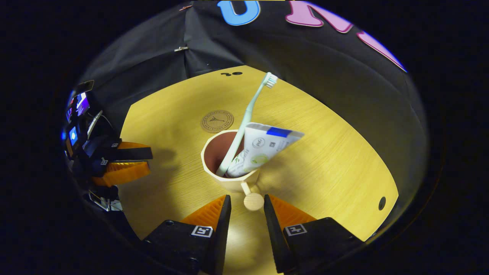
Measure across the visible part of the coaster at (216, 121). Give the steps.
True span ≈ 9.0 cm
Opposite edges: (201, 126), (232, 115)
Apparent span = √((232 - 201)² + (126 - 115)²) = 33 px
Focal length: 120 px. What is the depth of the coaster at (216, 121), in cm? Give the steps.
Distance from the camera = focal length · true span / apparent span = 120 · 9.0 / 33 = 32.7 cm
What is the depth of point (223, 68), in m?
0.72
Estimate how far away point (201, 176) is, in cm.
22.1
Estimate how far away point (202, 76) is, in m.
0.56
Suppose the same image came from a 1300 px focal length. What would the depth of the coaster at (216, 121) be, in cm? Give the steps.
Distance from the camera = focal length · true span / apparent span = 1300 · 9.0 / 33 = 354.5 cm
